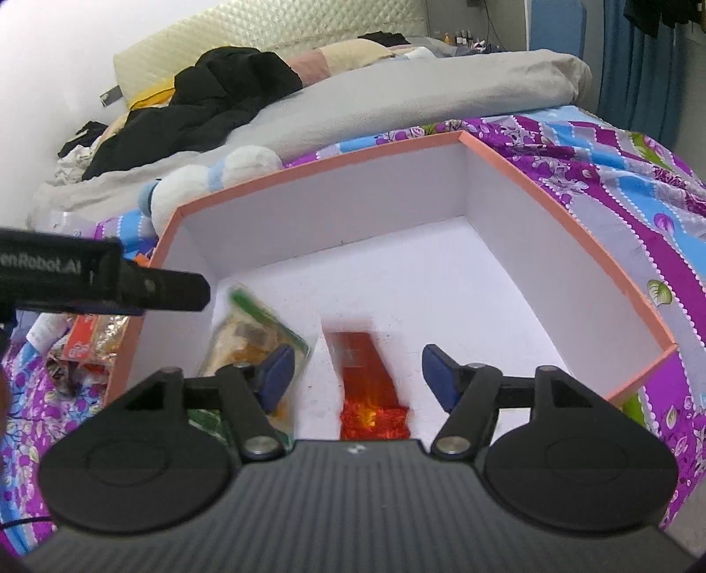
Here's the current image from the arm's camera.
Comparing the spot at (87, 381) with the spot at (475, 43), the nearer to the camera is the spot at (87, 381).
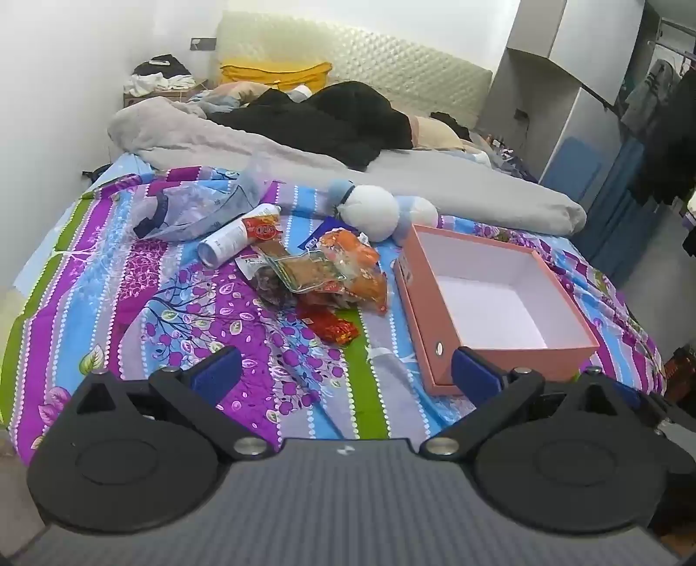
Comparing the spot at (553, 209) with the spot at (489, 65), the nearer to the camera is the spot at (553, 209).
